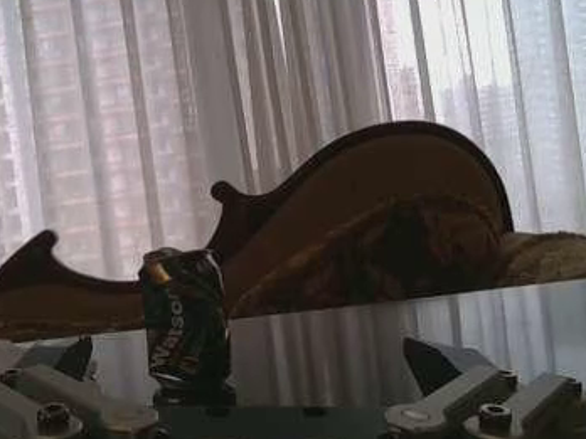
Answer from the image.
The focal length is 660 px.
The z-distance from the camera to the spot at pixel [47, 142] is 2.45 meters.
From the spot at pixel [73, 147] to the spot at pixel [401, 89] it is 1.27 meters.
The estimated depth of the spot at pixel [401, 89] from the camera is 2.51 meters.
